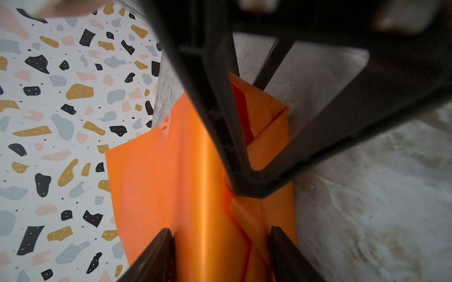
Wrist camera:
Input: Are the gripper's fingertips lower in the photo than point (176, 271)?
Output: No.
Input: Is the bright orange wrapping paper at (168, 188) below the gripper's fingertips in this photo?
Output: No.
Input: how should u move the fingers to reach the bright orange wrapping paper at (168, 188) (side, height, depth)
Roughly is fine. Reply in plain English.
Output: The fingertips need to go 39mm to the left, 13mm up and 25mm forward.
